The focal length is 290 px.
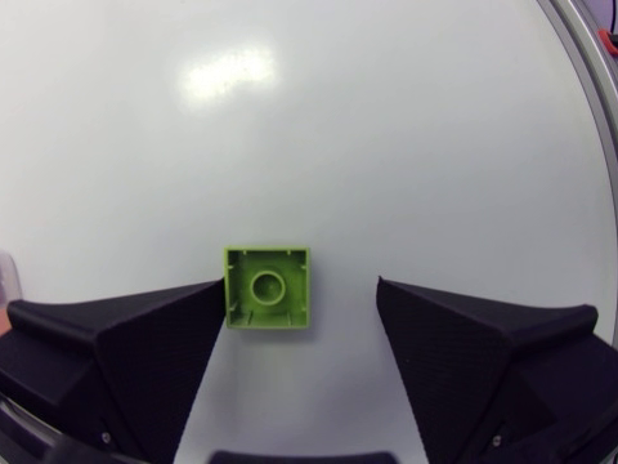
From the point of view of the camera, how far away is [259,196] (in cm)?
12.7

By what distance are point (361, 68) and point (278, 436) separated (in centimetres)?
19.9

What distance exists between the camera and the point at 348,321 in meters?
0.132

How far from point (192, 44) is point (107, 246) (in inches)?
4.47

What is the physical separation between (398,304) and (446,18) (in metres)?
0.181

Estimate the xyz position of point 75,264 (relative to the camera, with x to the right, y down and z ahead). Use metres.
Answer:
(-0.122, 0.020, 0.116)

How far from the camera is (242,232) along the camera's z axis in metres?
0.127

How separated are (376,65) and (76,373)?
0.551 ft

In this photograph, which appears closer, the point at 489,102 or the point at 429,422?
the point at 429,422

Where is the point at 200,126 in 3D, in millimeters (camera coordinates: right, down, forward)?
(-51, -49, 124)

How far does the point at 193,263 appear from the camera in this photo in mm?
124

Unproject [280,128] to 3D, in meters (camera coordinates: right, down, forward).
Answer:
(-0.013, -0.048, 0.128)

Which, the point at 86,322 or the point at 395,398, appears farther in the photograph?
the point at 395,398

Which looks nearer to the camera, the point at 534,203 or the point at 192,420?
the point at 192,420

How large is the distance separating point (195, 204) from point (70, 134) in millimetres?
90

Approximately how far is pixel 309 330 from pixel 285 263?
0.038 meters

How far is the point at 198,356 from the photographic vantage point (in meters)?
0.080

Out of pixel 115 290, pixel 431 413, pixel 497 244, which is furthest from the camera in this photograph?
pixel 497 244

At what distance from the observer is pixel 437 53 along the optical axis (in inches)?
5.43

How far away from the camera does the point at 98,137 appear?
11.7 centimetres

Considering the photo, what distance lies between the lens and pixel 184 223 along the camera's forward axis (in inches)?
4.87

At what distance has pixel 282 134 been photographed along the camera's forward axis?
0.128 metres

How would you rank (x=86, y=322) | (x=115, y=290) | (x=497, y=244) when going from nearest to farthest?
(x=86, y=322) < (x=115, y=290) < (x=497, y=244)
